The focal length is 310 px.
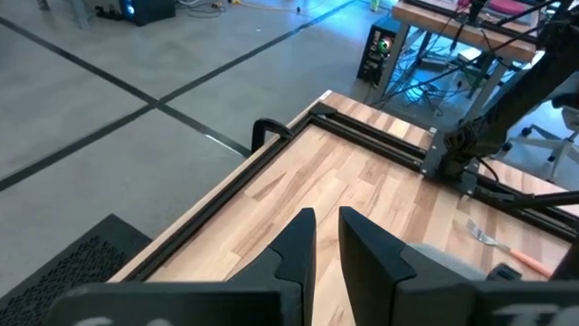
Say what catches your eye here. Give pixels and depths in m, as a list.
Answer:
- fork (524, 258): 0.585 m

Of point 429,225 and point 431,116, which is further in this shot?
point 431,116

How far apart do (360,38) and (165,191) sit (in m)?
2.99

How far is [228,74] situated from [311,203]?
90.74 inches

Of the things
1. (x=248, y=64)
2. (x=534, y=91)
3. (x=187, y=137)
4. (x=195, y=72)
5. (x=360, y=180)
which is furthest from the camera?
(x=248, y=64)

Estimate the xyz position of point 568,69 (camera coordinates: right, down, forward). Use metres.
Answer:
(0.423, -0.141, 0.453)

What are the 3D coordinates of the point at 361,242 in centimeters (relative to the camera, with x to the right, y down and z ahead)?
(1.8, 2.0, 7.7)

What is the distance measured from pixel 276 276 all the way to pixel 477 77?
10.370ft

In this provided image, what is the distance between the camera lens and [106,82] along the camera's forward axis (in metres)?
2.41

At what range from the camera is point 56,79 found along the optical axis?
92.77 inches

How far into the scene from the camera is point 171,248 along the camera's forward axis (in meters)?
0.52

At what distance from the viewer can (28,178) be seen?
1.67 meters

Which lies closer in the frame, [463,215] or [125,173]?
[463,215]

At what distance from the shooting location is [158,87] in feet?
7.96

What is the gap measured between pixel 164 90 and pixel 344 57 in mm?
1825

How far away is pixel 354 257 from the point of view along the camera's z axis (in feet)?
0.28

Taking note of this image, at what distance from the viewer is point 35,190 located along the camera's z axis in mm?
1609

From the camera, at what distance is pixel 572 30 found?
0.42 meters
